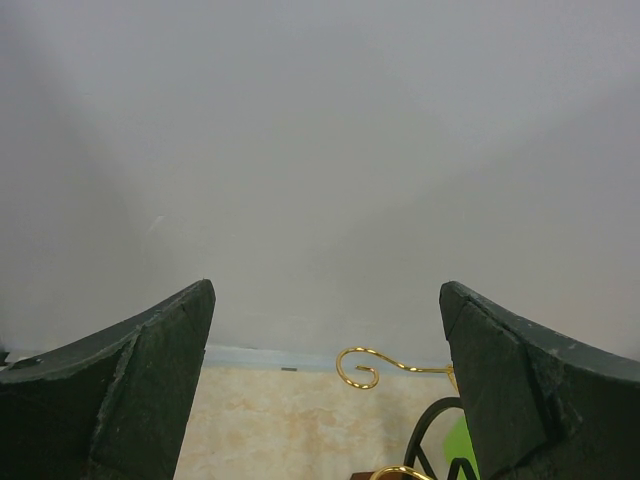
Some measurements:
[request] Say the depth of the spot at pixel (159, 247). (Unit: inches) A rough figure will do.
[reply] 21 in
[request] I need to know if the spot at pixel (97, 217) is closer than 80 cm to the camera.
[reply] yes
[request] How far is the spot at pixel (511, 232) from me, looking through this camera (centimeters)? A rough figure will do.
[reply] 56 cm
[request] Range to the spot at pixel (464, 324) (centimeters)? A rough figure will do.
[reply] 12 cm
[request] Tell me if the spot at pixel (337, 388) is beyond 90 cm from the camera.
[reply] no
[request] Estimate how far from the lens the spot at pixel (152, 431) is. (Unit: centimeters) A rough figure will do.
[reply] 10 cm
